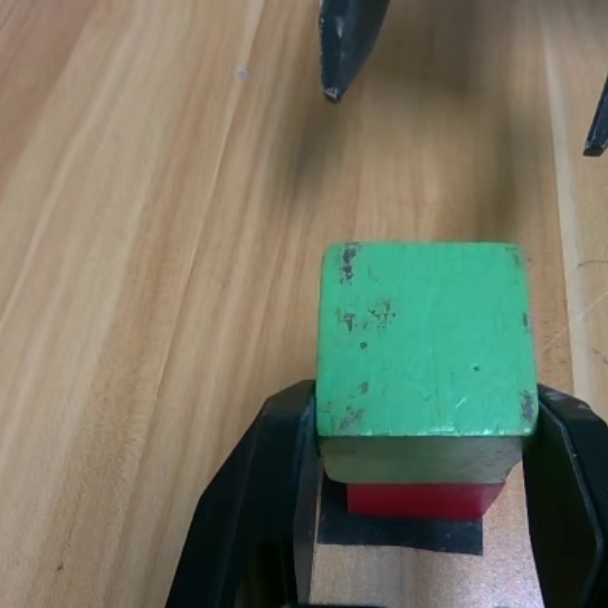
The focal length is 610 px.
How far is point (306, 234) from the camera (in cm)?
23.8
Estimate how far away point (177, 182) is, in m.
0.25
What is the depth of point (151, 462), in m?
0.19
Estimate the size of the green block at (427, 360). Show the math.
True size: about 5.0 cm
Opposite edges: (427, 244), (427, 481)
Size in pixels = 481 - 244 = 237 px
